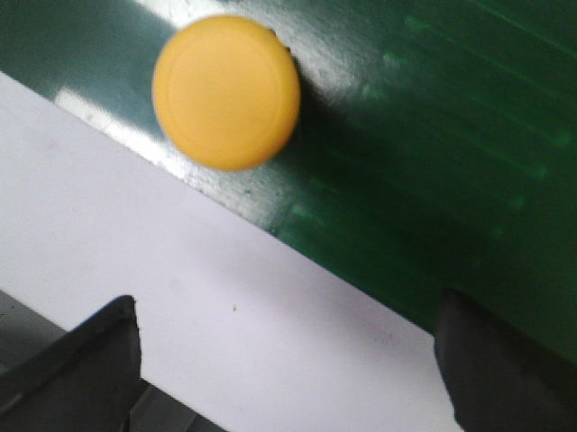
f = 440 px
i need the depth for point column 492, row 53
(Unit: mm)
roughly 176mm
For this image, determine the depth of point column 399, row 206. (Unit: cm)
roughly 19.0cm
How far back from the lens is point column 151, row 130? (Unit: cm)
roughly 19.3cm
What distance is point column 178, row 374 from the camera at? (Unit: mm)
roughly 291mm
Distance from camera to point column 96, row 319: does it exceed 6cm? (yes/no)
yes
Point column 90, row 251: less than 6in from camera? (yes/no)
no
